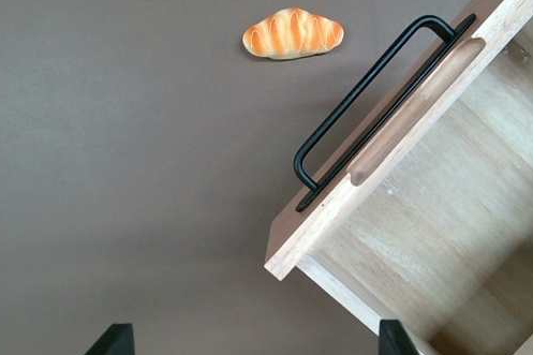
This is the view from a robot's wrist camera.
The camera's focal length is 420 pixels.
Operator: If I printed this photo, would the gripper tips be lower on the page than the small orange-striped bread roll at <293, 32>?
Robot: Yes
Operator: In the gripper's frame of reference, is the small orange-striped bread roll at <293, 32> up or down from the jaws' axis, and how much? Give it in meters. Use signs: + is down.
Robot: -0.17
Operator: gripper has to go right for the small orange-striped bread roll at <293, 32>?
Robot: Yes
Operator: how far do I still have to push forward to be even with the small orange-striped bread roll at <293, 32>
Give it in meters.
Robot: 0.41
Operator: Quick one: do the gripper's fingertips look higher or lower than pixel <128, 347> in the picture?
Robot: Higher
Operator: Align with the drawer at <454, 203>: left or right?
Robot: right
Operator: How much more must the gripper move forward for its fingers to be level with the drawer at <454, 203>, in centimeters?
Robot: 24
